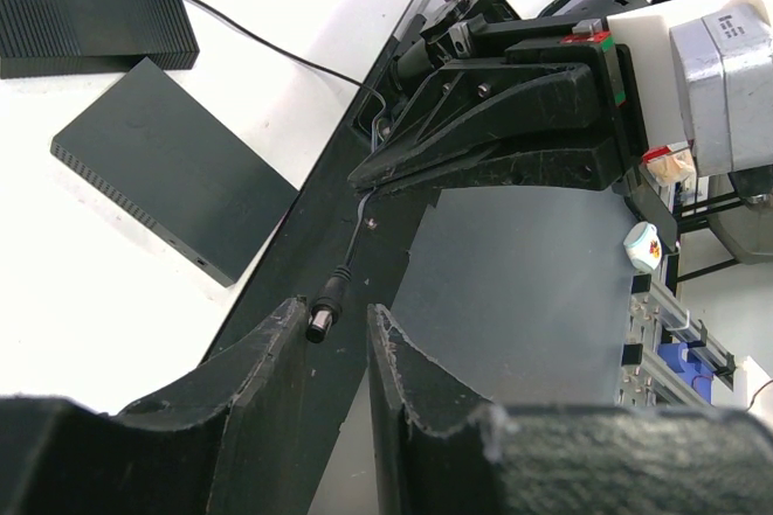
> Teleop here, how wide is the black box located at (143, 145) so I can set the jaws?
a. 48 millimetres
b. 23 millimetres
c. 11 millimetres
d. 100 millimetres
d.
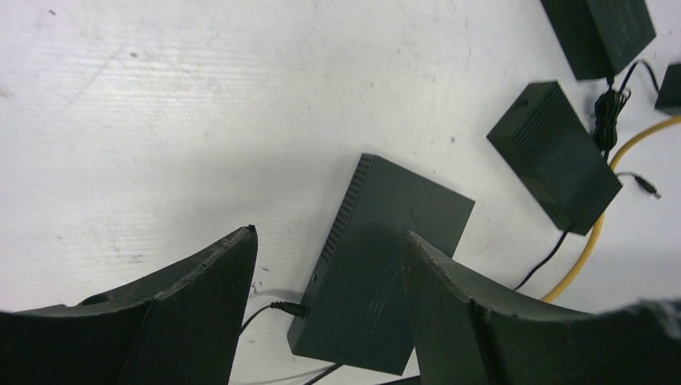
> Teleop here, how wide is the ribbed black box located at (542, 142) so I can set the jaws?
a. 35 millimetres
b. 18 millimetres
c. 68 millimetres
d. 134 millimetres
c.
